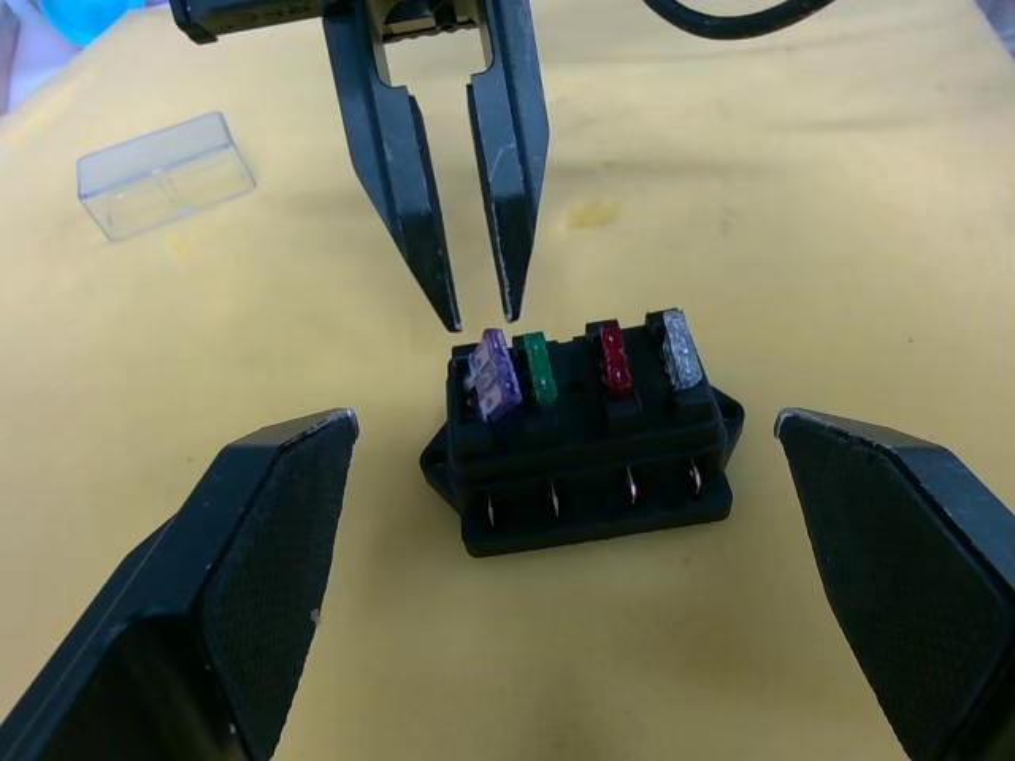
[request] To land on the green fuse at 533,341, should the black fuse box at 593,466 move up or down on screen?
[reply] Up
[request] Could you work out how the black fuse box at 593,466 must move to reach the red fuse at 619,379, in terms of the camera's left/right, up/down and forward/back?
[reply] 0.5 cm to the right, 1.9 cm up, 0.1 cm back
[request] what's the camera-frame offset from the purple fuse at 492,368 to the red fuse at 619,379 (left/right, up/down, forward/back)?
[reply] 2.8 cm to the right, 0.3 cm down, 0.5 cm back
